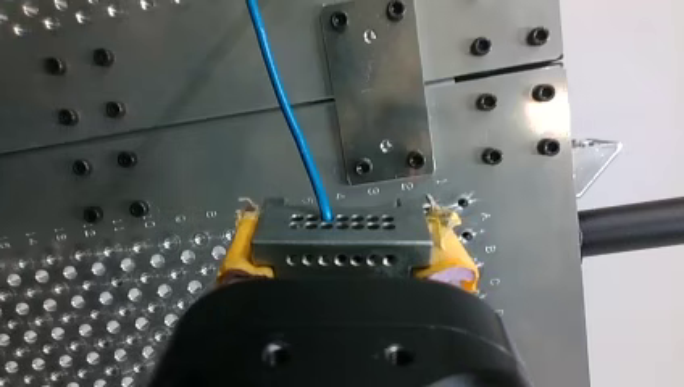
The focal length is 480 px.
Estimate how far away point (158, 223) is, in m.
0.30
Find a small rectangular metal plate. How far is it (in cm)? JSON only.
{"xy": [371, 44], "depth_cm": 28.3}
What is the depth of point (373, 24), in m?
0.28
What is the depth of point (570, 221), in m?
0.29
